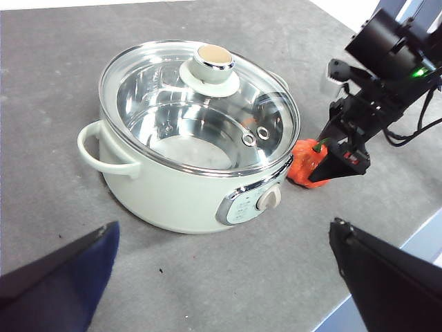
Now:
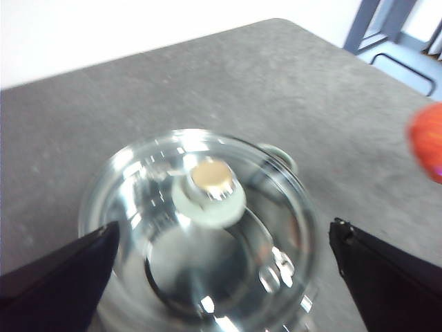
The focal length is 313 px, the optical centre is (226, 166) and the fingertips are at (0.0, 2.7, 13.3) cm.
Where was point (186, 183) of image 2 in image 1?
[193, 62]
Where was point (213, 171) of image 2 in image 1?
[216, 53]
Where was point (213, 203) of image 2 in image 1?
[212, 77]
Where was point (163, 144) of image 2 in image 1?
[177, 48]
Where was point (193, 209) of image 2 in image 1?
[196, 81]
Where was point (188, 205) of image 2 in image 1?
[192, 78]
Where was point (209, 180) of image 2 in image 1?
[212, 59]
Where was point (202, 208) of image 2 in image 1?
[202, 82]
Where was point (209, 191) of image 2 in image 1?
[210, 63]
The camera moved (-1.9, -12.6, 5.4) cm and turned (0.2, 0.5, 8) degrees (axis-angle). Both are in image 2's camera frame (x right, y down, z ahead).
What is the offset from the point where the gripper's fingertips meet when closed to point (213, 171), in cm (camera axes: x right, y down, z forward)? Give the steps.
Same point in image 1: (216, 53)
Lens distortion: small
With the camera's turn undone = (216, 53) rotated by (-0.2, -0.5, -8) degrees = (198, 57)
Disparity in y = 57 - 171 = -114 px
Pixels from centre = 57 - 166 = -109 px
Depth = (focal length · move down - pixels from centre · move ahead) / disparity = (313 · (-12.6) - (-109) · 5.4) / (-114) = (-3943.8 - (-588.6)) / (-114) = -3355.2 / (-114) = 29.4 cm
Right of the camera = (x - centre x) · depth / focal length = (213 - 226) · 29.4 / 313 = -1.2 cm
Down from the camera = (y - centre y) · depth / focal length = (171 - 166) · 29.4 / 313 = 0.5 cm
Offset = (right, down, depth) - fingertips = (-1.2, 0.5, 29.4) - (0.0, 2.7, 13.3) = (-1.2, -2.2, 16.1) cm
Between the fingers? no
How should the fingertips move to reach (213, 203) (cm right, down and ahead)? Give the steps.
Same point in image 1: (212, 77)
Lens distortion: small
With the camera's turn undone = (212, 77) rotated by (-0.2, -0.5, -8) degrees = (197, 81)
Disparity in y = 81 - 203 = -122 px
Pixels from centre = 81 - 166 = -85 px
Depth = (focal length · move down - pixels from centre · move ahead) / disparity = (313 · (-12.6) - (-85) · 5.4) / (-122) = (-3943.8 - (-459)) / (-122) = -3484.8 / (-122) = 28.6 cm
Right of the camera = (x - centre x) · depth / focal length = (213 - 226) · 28.6 / 313 = -1.2 cm
Down from the camera = (y - centre y) · depth / focal length = (203 - 166) · 28.6 / 313 = 3.4 cm
Offset = (right, down, depth) - fingertips = (-1.2, 3.4, 28.6) - (0.0, 2.7, 13.3) = (-1.2, 0.7, 15.3) cm
Between the fingers? no
